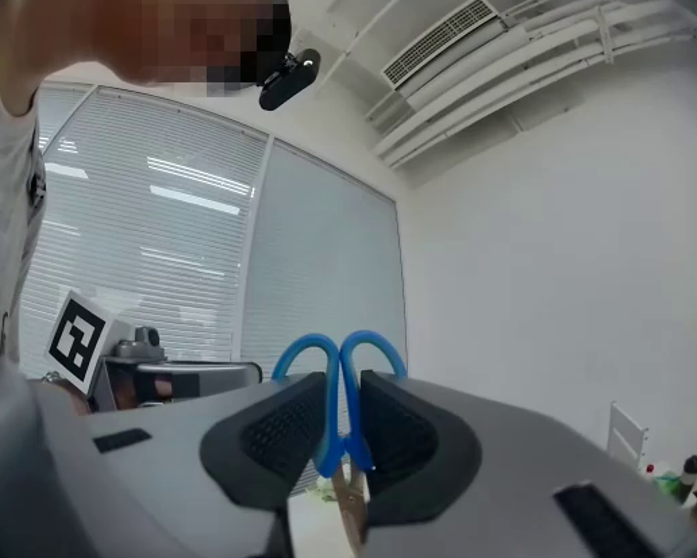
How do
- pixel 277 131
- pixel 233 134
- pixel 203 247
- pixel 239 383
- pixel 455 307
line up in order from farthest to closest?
pixel 455 307 > pixel 277 131 > pixel 233 134 > pixel 203 247 > pixel 239 383

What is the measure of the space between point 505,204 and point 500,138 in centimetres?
62.4

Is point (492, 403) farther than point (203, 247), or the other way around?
point (203, 247)

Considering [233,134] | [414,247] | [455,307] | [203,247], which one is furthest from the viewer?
[414,247]

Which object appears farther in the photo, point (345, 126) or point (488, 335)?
point (345, 126)

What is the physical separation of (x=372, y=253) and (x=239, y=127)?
1120 millimetres

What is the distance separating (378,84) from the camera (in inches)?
60.60

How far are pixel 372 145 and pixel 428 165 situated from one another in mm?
606

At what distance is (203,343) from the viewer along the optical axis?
0.668 meters

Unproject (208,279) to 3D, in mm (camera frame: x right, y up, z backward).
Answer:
(-565, -3, -725)

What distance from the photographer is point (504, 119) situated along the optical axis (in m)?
1.199

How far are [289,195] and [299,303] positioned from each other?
58.5 cm

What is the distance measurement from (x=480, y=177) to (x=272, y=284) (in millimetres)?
1694

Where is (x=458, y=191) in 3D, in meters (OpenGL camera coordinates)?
(0.925, 0.726, -1.516)

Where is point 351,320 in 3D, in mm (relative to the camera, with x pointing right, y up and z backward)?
(20, -238, -1144)

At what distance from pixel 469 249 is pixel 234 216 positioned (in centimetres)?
151.5

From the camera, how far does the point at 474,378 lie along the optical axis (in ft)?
3.792

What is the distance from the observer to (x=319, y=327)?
1003 millimetres

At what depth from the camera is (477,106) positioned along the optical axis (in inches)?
41.06

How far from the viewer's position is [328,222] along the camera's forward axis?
3.842 feet

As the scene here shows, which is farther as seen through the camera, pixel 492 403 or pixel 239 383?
pixel 239 383

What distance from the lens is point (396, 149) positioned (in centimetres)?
155.8

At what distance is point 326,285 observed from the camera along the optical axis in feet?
3.530
